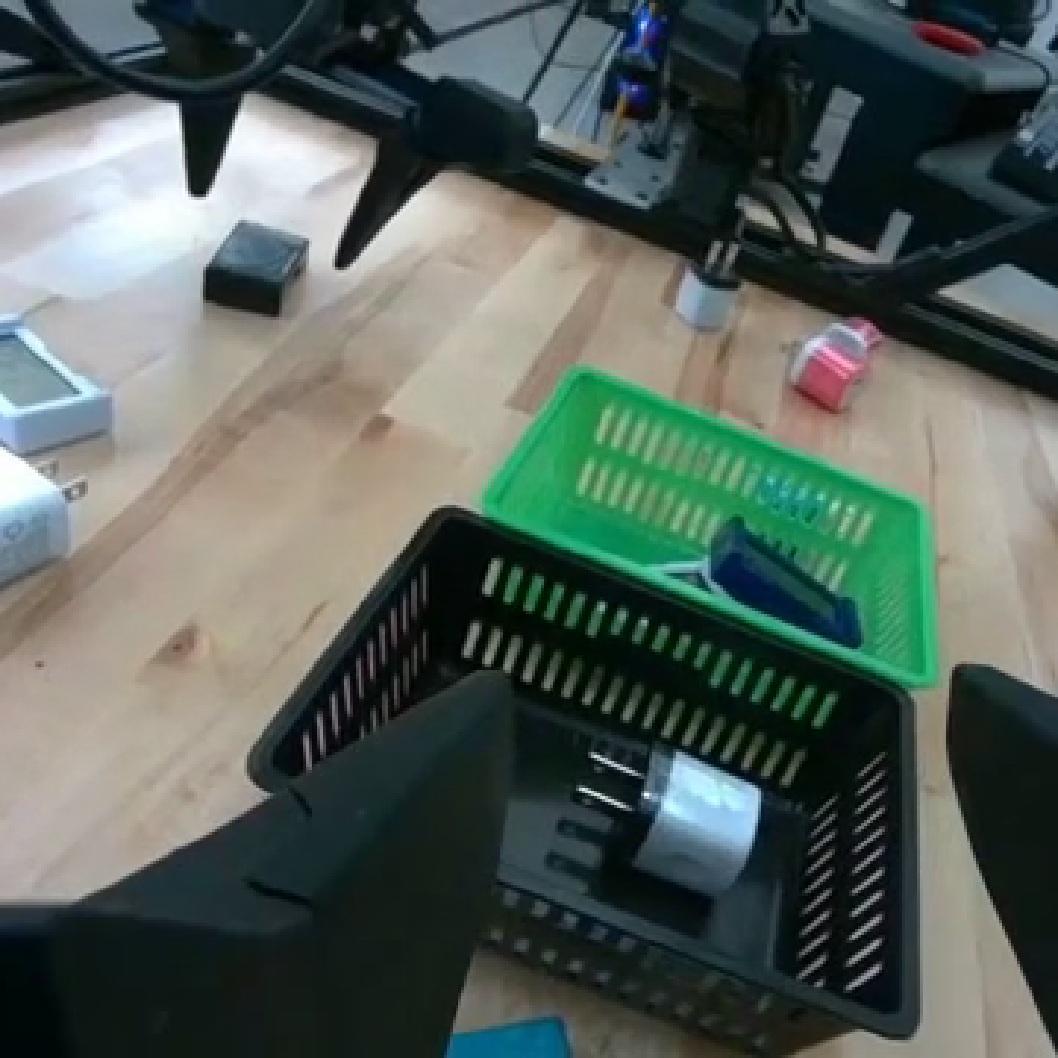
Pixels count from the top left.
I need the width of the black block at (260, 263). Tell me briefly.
Around 0.035 m, I'd say.

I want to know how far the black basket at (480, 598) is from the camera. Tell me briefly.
About 0.290 m from the camera.

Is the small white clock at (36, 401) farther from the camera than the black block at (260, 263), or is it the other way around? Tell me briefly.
It would be the black block.

